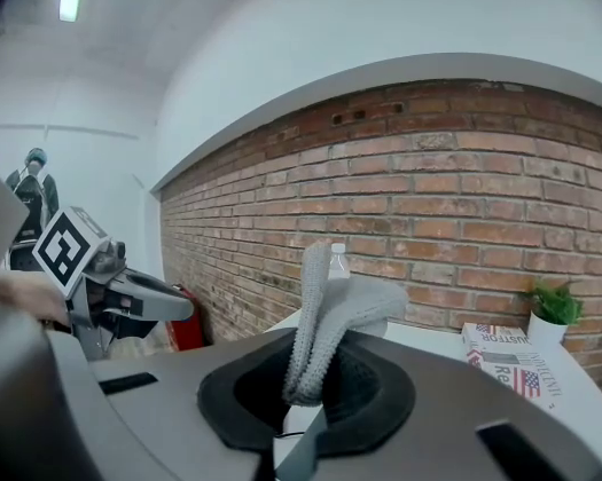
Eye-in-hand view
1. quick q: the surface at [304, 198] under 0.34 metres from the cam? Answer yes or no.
no
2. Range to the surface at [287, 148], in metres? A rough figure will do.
0.63 metres
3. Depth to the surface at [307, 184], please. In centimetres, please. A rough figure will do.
58 centimetres
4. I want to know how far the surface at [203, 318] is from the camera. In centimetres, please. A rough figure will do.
122 centimetres
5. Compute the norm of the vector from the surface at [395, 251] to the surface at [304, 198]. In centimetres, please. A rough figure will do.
34 centimetres
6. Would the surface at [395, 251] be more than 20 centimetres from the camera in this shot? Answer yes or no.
yes
